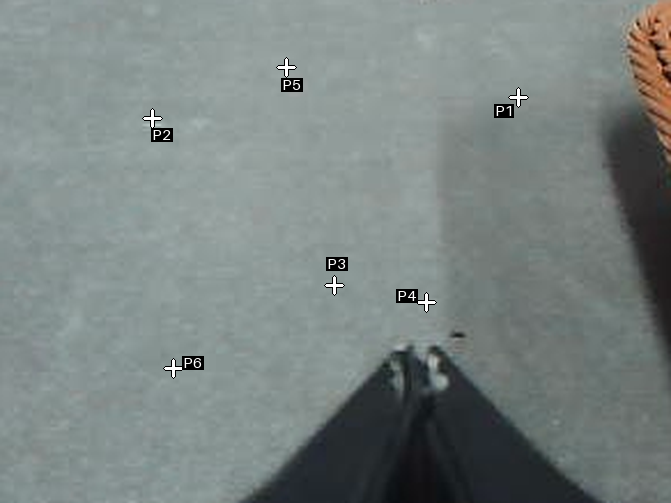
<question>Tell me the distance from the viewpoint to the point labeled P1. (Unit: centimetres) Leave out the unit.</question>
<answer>40.4</answer>
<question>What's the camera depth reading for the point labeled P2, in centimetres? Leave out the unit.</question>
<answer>40.5</answer>
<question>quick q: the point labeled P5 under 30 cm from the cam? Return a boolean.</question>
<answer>False</answer>
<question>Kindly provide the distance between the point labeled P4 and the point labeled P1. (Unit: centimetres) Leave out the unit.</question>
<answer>12.5</answer>
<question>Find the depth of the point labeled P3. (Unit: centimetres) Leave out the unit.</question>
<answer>32.4</answer>
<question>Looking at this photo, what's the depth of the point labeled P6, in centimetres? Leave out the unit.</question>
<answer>30.1</answer>
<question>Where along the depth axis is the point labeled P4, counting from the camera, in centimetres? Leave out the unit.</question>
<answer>31.6</answer>
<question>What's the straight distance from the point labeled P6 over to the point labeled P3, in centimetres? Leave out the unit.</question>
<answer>5.5</answer>
